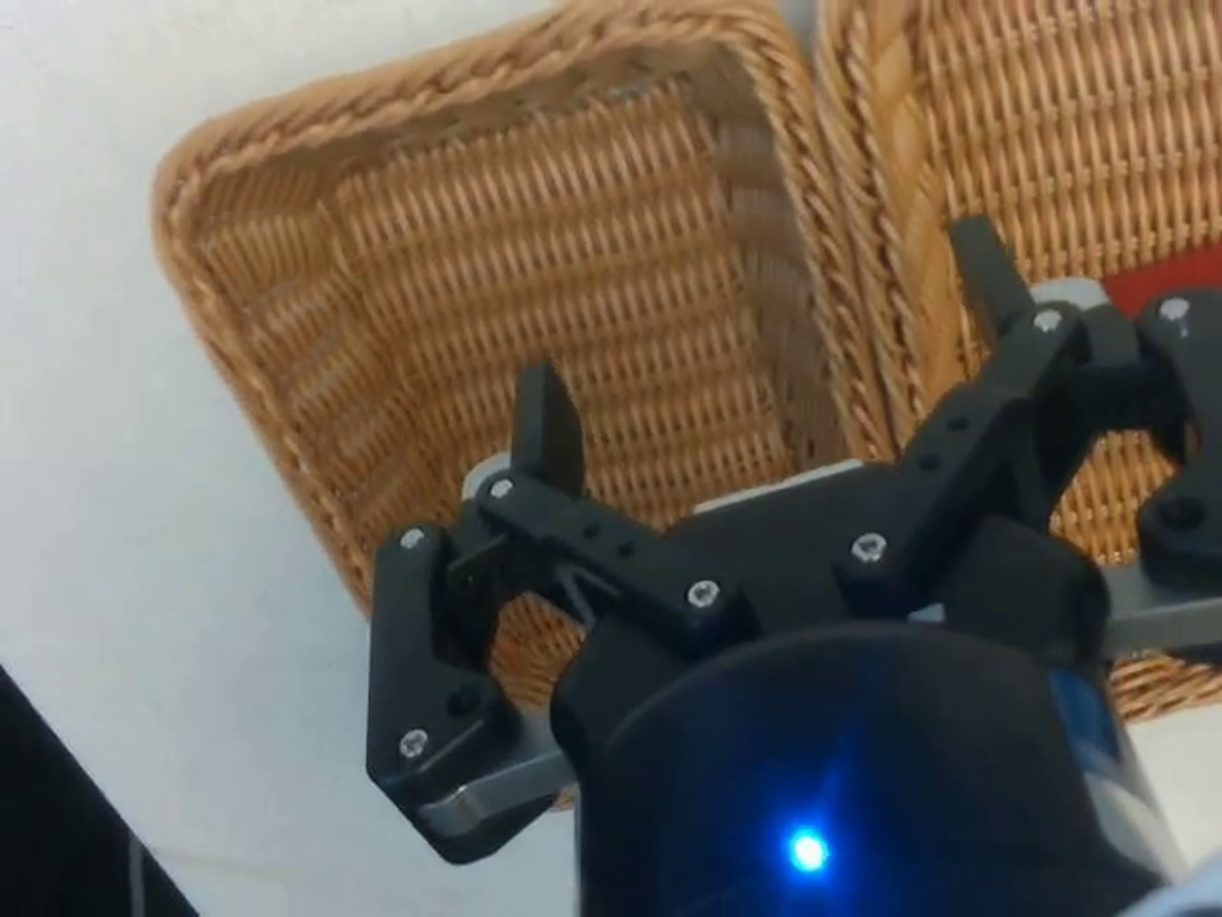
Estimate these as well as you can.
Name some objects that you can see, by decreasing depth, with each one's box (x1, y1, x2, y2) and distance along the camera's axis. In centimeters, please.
1. brown wicker basket: [155, 0, 888, 606]; 38.5 cm
2. red object: [1102, 243, 1222, 317]; 38.4 cm
3. brown wicker basket: [815, 0, 1222, 716]; 36.0 cm

